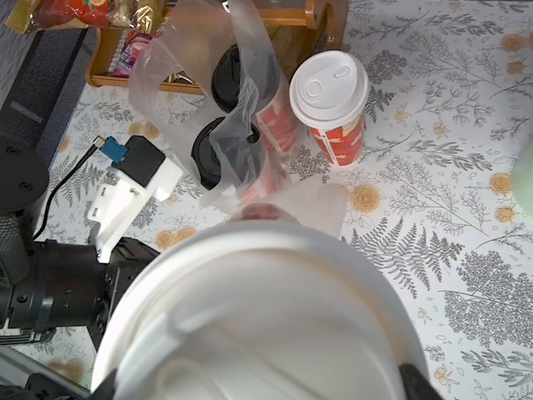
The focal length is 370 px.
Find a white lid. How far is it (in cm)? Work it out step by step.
Pixel: (328, 85)
Endpoints: (291, 101), (367, 78)
Apparent size = √((367 − 291)² + (101 − 78)²) = 79 px
Actual size ≈ 8.5 cm
Depth = focal length × actual size ÷ apparent size = 370 × 8.5 ÷ 79 = 39.8 cm
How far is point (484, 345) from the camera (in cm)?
44.5
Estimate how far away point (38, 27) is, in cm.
59.1
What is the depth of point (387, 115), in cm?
56.8
